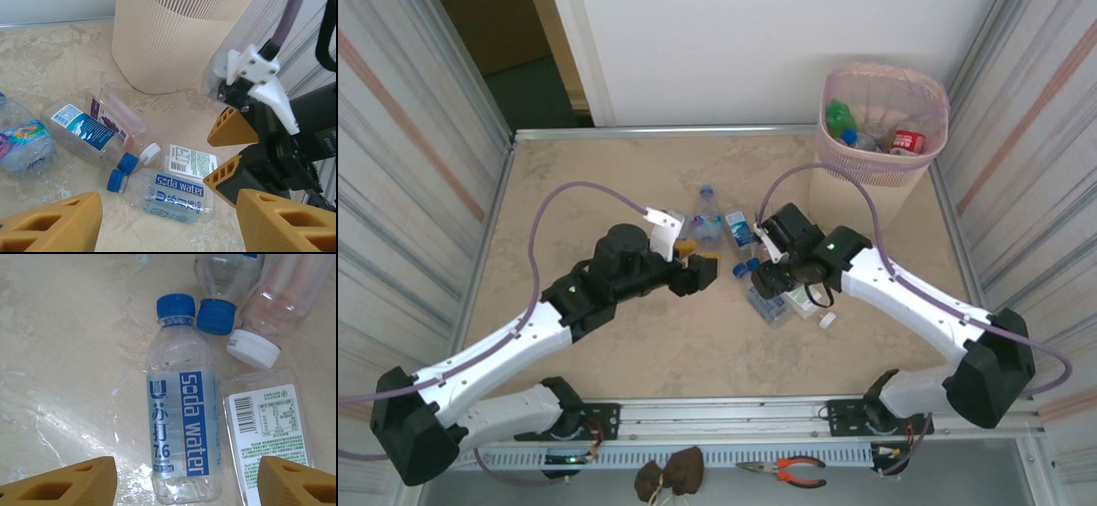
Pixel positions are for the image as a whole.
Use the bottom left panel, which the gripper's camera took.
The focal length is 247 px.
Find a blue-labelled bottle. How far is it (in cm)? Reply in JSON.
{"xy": [228, 262], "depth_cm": 18.1}
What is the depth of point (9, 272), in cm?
24.1
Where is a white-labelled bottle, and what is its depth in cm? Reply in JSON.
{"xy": [268, 443], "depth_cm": 19.2}
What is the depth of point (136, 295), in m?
0.237
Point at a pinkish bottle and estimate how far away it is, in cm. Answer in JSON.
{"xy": [287, 287], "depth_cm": 17.2}
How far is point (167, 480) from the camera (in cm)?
17.6
